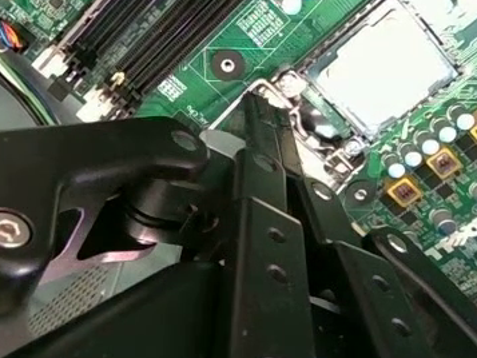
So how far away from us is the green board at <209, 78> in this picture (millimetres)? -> 191
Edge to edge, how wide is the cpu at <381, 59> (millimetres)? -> 38
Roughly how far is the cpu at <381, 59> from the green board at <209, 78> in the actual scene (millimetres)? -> 60
